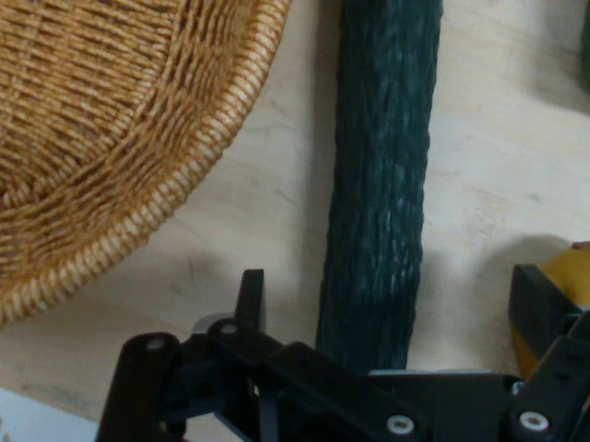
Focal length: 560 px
Question: Which is at less depth: point (307, 70) or point (349, 252)?
Answer: point (349, 252)

Question: Tell me if point (152, 56) is beyond 0.5 metres from the camera. (Y/N)
Answer: N

Question: the depth at point (121, 106)? [m]
Answer: 0.224 metres

Question: Along the viewing direction, how far away is point (453, 68)? [m]
Answer: 0.241 metres

Question: Depth estimate for point (99, 302), please. [m]
Answer: 0.225 metres

Question: how far away is point (453, 68) from point (349, 252)
[m]
Answer: 0.100 metres

Question: Find the depth of point (415, 280). [m]
Answer: 0.203 metres

